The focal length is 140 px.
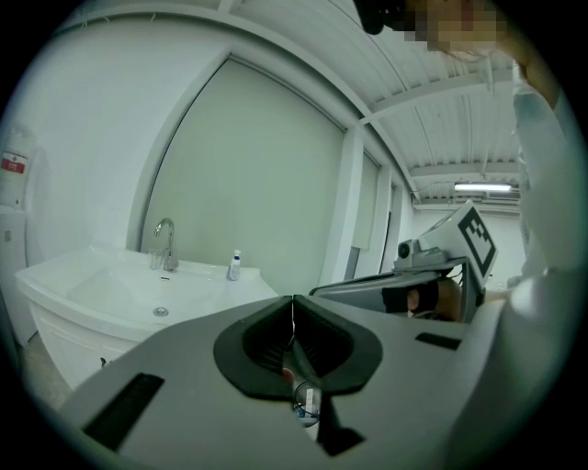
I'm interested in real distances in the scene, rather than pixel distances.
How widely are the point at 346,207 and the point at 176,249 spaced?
148.9 centimetres

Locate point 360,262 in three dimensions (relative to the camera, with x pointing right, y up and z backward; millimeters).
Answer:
(1128, -508, -2101)

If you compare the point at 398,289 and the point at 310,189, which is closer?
the point at 398,289

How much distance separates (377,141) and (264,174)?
188.8cm

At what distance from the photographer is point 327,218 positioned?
1423 mm

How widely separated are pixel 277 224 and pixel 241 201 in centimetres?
33.0

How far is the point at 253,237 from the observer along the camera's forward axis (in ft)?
3.282

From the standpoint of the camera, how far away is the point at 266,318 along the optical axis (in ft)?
0.250

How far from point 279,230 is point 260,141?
73.2 centimetres

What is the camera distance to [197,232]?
0.784m

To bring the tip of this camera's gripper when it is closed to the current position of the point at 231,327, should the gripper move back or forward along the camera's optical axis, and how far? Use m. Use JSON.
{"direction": "back", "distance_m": 0.048}

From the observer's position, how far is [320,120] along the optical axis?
128.5 centimetres

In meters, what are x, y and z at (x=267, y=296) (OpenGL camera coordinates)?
(-0.110, -0.297, -0.601)

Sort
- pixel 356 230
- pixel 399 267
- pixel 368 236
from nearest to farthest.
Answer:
1. pixel 399 267
2. pixel 356 230
3. pixel 368 236

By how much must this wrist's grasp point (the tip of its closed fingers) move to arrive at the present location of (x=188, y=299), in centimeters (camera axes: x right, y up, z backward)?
(-48.8, -26.3, -41.1)

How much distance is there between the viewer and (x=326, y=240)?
1.439 metres

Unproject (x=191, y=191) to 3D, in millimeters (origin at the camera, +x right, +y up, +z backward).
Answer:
(-630, 257, -743)

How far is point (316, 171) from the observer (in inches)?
50.81

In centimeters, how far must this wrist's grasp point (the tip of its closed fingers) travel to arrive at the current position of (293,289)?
124.5

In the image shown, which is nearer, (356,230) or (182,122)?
(182,122)

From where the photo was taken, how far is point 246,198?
949mm

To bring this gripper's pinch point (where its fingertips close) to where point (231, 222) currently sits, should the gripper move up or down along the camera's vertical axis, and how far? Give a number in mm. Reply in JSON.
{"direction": "up", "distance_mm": 119}

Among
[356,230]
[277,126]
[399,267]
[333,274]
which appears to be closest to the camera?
[399,267]

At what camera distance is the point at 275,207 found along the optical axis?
1080 millimetres

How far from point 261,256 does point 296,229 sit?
385 mm

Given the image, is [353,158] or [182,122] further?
[353,158]

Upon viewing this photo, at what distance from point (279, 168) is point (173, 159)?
0.774 meters
